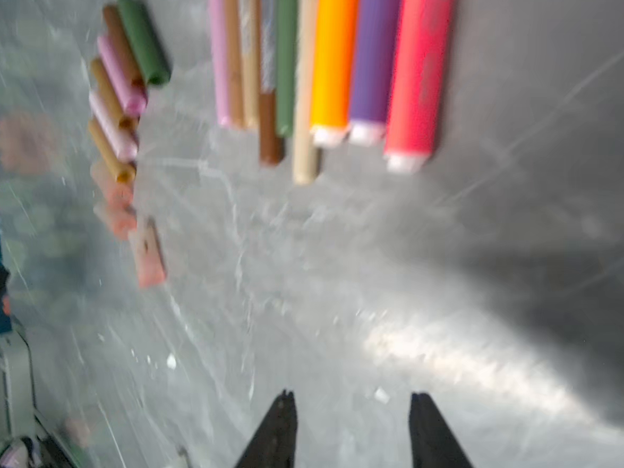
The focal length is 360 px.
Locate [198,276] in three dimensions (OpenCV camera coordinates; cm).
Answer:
(-6.9, 2.4, 23.2)

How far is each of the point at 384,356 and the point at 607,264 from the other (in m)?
0.085

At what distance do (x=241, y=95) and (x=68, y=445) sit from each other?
1.669 feet

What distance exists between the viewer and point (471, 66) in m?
0.106

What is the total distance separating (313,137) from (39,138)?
1.282ft

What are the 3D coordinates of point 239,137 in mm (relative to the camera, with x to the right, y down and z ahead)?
(-36, -48, 187)

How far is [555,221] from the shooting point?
0.098m

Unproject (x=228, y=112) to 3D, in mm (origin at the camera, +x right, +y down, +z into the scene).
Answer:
(-40, -56, 175)

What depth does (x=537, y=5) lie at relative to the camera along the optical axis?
92mm

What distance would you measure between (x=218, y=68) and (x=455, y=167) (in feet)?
0.402

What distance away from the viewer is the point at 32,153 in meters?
0.425

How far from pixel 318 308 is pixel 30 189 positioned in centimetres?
44.1

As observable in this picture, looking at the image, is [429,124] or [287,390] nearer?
[429,124]

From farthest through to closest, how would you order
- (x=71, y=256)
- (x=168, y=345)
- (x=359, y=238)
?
(x=71, y=256) → (x=168, y=345) → (x=359, y=238)

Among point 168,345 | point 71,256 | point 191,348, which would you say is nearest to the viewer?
point 191,348

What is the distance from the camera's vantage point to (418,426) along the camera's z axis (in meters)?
0.083

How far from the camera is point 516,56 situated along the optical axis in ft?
0.320

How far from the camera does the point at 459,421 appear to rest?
0.130 meters

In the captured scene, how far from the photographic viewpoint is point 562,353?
0.103 metres

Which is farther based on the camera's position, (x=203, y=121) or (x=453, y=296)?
(x=203, y=121)

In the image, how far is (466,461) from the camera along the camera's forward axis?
0.070 meters

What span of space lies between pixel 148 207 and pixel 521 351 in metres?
0.241
